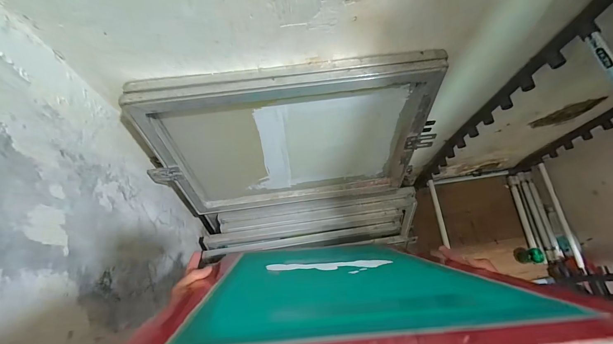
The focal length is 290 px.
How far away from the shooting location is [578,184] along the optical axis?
1.217 meters

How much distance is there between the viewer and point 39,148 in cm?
44.2

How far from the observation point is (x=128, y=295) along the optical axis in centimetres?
60.5

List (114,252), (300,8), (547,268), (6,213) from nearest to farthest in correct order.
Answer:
(6,213) < (300,8) < (114,252) < (547,268)

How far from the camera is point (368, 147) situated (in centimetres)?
82.0

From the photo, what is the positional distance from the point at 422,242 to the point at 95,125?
1.374 m

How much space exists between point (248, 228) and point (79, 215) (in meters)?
0.531

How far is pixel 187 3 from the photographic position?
0.438m

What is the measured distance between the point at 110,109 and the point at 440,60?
72.1cm

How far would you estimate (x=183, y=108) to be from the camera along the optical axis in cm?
60.9

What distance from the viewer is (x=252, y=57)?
1.869 feet

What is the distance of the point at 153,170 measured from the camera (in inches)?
30.08

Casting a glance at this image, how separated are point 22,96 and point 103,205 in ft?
0.749

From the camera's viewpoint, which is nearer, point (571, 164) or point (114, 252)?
point (114, 252)

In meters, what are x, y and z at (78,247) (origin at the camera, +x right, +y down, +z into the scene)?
(-0.390, 0.129, 0.491)

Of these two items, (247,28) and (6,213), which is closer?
(6,213)

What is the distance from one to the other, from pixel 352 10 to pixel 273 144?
0.372m

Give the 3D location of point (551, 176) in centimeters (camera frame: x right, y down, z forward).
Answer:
(112.0, 2.2, 131.4)

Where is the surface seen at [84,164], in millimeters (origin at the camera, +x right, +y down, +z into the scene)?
(-414, -13, 535)

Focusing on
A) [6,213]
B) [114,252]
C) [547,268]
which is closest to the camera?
[6,213]

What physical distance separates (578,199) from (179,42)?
1.613m

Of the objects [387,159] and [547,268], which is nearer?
[387,159]

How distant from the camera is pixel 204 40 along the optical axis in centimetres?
51.5
